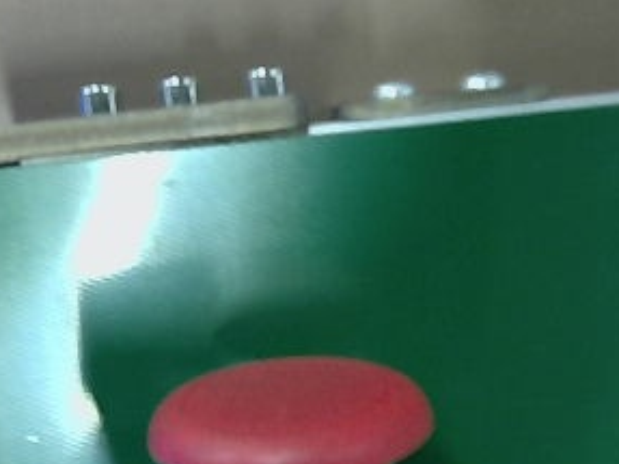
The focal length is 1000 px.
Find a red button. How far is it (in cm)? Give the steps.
Pixel: (264, 430)
Endpoints: (149, 443), (433, 419)
Apparent size = sqrt((433 - 149)^2 + (443 - 419)^2) = 285 px
Physical size: about 4.2 cm
Distance = focal length * physical size / apparent size = 1000 * 4.2 / 285 = 14.7 cm
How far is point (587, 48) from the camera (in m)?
0.227
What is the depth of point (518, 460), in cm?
17.1
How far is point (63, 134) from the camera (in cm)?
16.5
